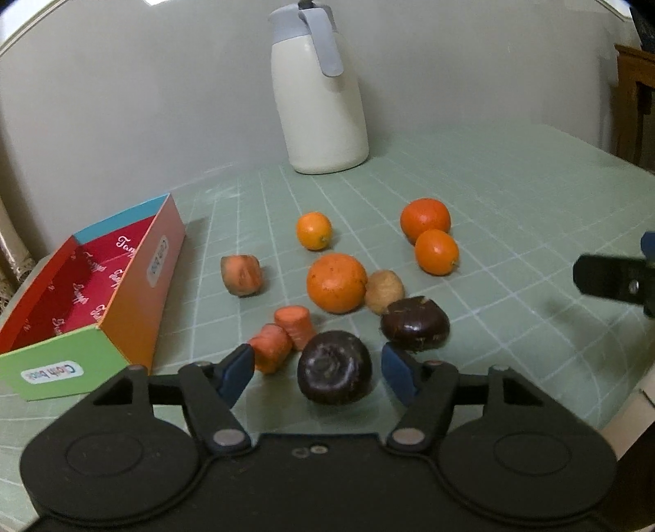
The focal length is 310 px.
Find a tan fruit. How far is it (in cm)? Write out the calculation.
Pixel: (384, 289)
Edges: (364, 302), (399, 277)
Apparent size = √((399 - 364)² + (302 - 277)²) = 43 px
Real size ≈ 2.6 cm
Depth = focal length × real size / apparent size = 310 × 2.6 / 43 = 18.7 cm
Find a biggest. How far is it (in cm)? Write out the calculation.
Pixel: (336, 282)
Edges: (331, 313), (341, 253)
Apparent size = √((341 - 331)² + (313 - 253)²) = 61 px
Real size ≈ 3.9 cm
Depth = focal length × real size / apparent size = 310 × 3.9 / 61 = 19.8 cm
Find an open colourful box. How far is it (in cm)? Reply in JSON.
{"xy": [135, 303], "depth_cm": 18.7}
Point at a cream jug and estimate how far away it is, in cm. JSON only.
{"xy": [321, 94], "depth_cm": 35.1}
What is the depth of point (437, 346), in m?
0.158
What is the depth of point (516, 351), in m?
0.142
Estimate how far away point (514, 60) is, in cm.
47.9
